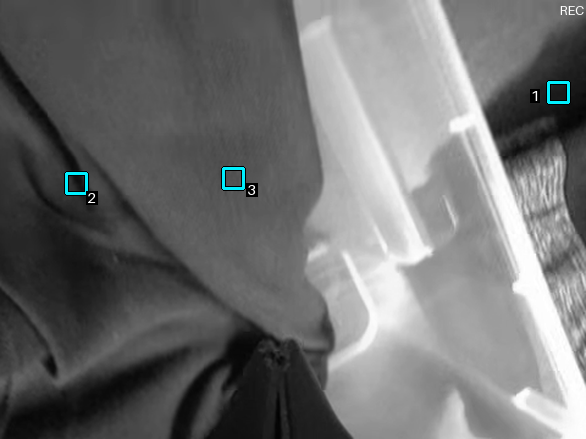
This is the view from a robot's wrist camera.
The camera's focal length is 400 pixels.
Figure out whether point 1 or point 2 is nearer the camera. point 2
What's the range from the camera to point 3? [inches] 5.8
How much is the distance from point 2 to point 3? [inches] 2.4
